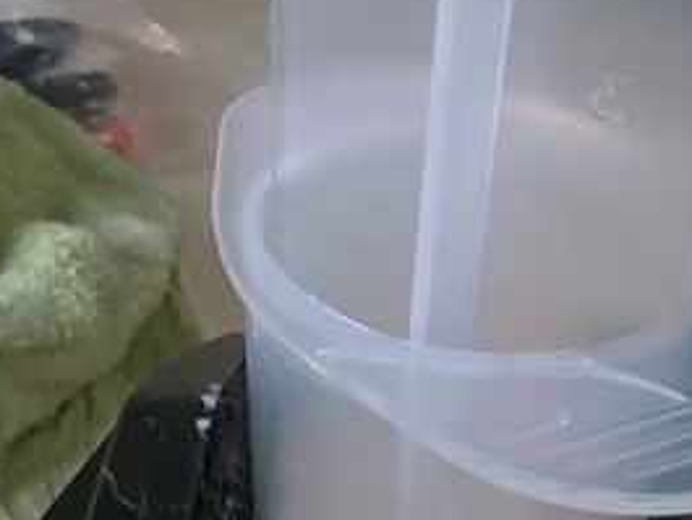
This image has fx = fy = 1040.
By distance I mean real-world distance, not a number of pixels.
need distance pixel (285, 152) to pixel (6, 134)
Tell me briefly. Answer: That's roughly 354 mm.
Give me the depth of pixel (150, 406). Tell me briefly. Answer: Approximately 79 mm.
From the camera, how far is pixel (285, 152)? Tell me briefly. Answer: 78 mm from the camera.
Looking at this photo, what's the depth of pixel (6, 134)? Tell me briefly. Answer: I'd say 405 mm.
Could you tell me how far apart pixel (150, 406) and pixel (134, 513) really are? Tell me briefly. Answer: The distance is about 12 mm.
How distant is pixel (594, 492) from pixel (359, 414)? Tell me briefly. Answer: About 17 mm apart.
